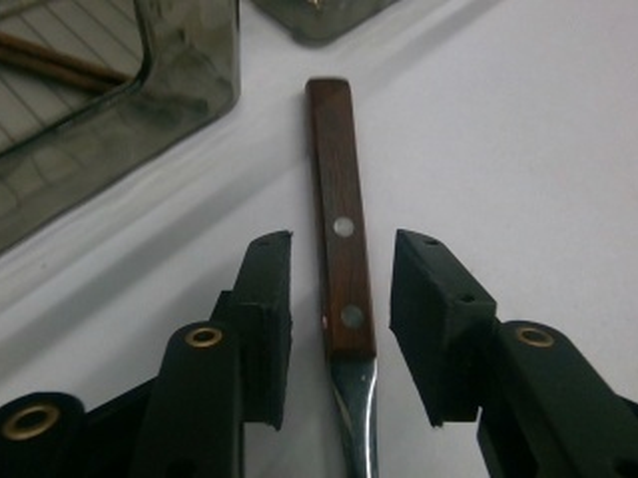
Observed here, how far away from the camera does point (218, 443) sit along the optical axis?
1.93 inches

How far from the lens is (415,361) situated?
87mm

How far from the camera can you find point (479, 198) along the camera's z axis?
0.499 ft

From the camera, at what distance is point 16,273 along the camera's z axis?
118 millimetres

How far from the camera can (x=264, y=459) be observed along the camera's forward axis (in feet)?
0.349

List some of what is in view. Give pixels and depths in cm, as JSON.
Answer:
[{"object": "fork", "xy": [339, 259], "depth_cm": 12.3}]

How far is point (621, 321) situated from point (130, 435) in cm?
14.4

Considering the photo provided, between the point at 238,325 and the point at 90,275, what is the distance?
0.231 ft

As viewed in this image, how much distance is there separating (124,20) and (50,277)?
10.6cm

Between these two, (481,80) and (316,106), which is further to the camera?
(481,80)

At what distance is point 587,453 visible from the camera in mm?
48

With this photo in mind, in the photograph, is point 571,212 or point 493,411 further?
point 571,212

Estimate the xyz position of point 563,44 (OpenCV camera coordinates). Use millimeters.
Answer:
(110, -87, 197)

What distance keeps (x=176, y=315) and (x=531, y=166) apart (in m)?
0.134

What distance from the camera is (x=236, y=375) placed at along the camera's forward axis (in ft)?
0.197

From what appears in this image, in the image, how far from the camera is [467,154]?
0.526 ft

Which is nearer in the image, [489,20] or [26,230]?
[26,230]

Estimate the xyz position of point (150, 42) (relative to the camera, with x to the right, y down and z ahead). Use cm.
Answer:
(-4.2, -4.9, 10.6)
